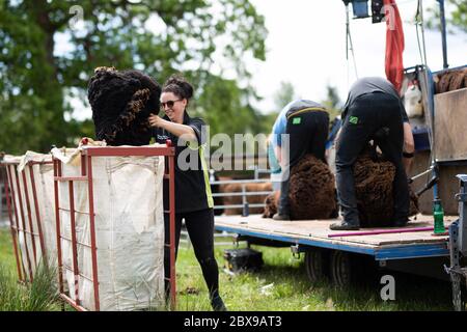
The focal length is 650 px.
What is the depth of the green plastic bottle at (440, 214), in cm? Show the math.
Edges: (438, 199), (439, 234)
Physical size ≈ 28.4 cm
Size in the image = √((439 - 438)² + (234 - 199)²) = 35 px
Depth = focal length · physical size / size in the image = 650 · 28.4 / 35 = 527.4 cm
